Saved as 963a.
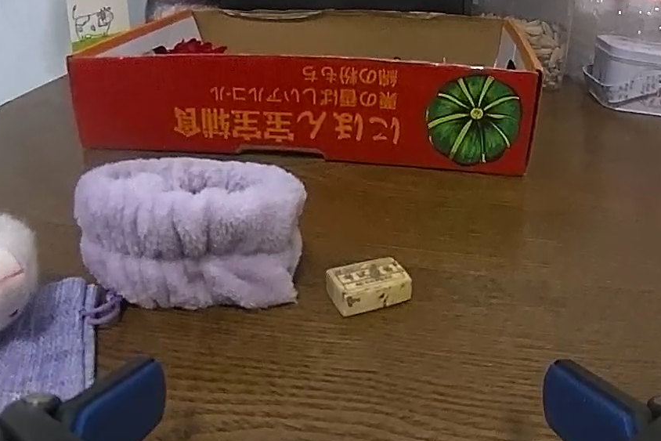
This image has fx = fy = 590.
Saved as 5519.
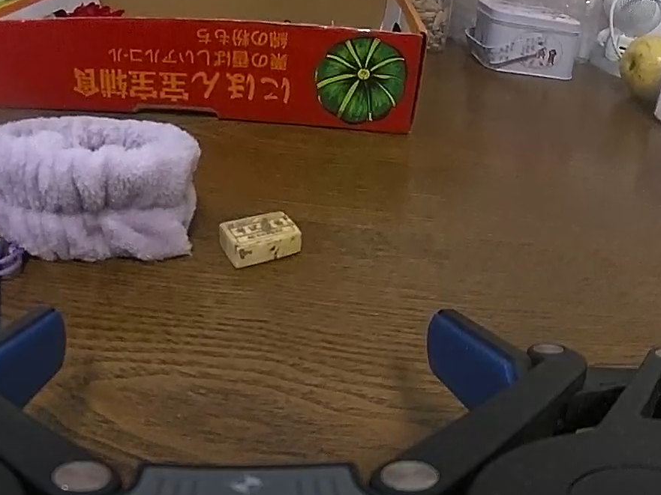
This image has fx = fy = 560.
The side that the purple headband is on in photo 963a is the left.
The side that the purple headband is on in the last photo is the left.
